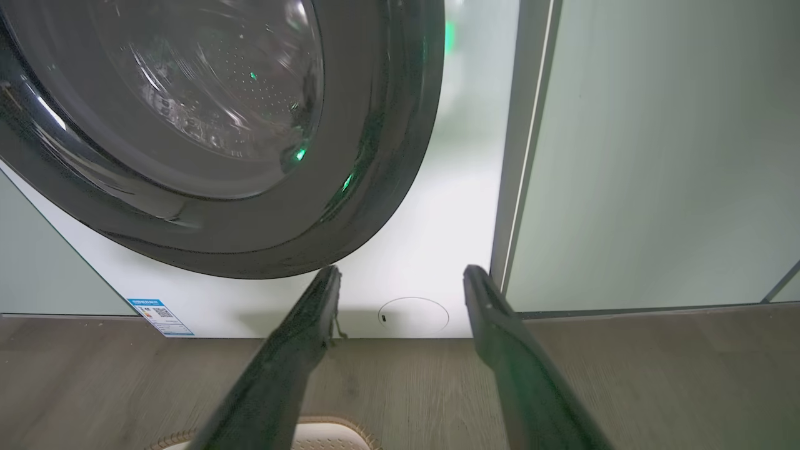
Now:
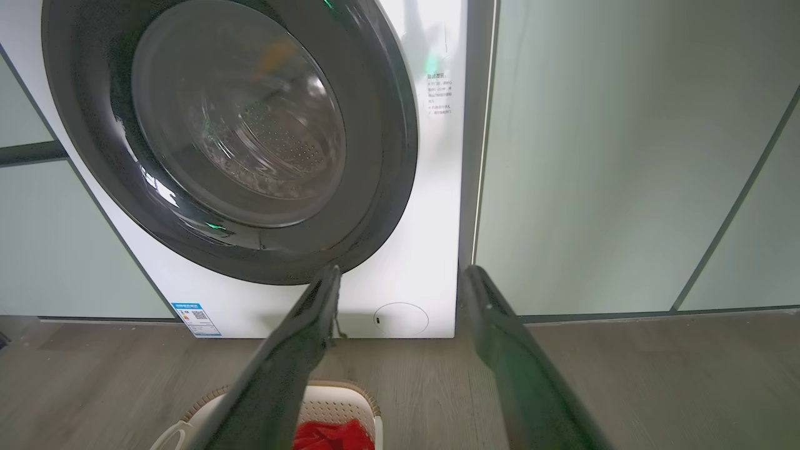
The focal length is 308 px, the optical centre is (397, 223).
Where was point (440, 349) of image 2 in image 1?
[462, 352]
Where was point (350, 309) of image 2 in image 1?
[350, 306]
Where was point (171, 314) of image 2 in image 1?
[131, 310]
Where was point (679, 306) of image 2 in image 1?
[772, 297]
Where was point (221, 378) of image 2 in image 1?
[195, 387]
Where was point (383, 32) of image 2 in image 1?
out of view
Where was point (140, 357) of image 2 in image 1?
[105, 359]
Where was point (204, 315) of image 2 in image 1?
[168, 313]
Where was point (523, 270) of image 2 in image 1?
[579, 254]
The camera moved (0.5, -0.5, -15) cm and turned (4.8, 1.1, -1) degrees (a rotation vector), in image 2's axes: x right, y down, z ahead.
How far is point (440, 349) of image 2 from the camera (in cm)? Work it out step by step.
In image 1: (462, 352)
Lens distortion: small
Without the rotation = (462, 352) rotated by (-4.8, -1.1, 1) degrees = (456, 384)
Parallax in y = 384 − 349 = 35 px
Pixels from centre = 384 − 223 = 161 px
Depth = (focal length × move down − pixels from centre × move ahead) ÷ parallax = (308 × (-0.5) − 161 × (-15)) ÷ 35 = (-154 − (-2415)) ÷ 35 = 2261 ÷ 35 = 64.6 cm
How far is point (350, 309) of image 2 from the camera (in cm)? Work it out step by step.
In image 1: (350, 306)
Lens distortion: small
Without the rotation = (350, 306) rotated by (-4.8, -1.1, 1) degrees = (341, 334)
Parallax in y = 334 − 309 = 25 px
Pixels from centre = 334 − 223 = 111 px
Depth = (focal length × move down − pixels from centre × move ahead) ÷ parallax = (308 × (-0.5) − 111 × (-15)) ÷ 25 = (-154 − (-1665)) ÷ 25 = 1511 ÷ 25 = 60.4 cm
